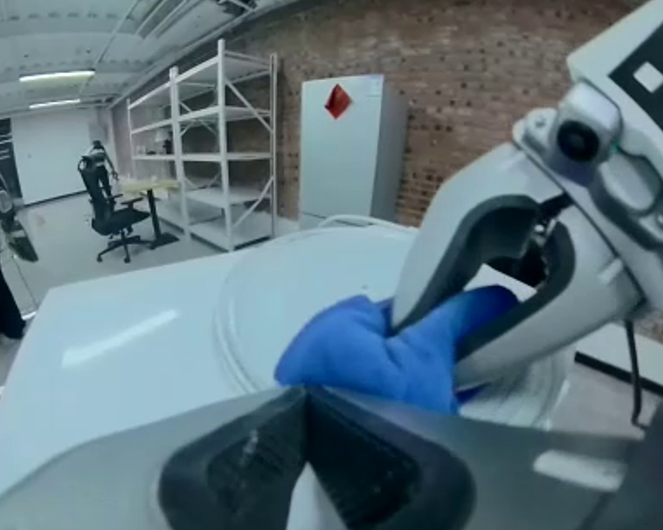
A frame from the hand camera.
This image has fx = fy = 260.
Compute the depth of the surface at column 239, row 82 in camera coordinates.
2307 mm

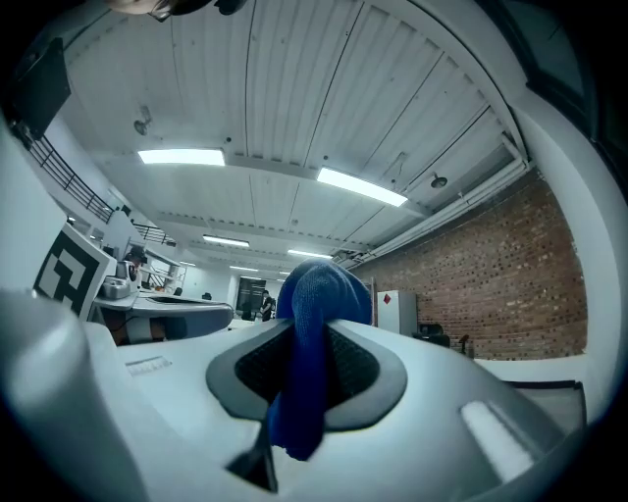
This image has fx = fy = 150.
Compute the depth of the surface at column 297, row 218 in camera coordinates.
2831 mm

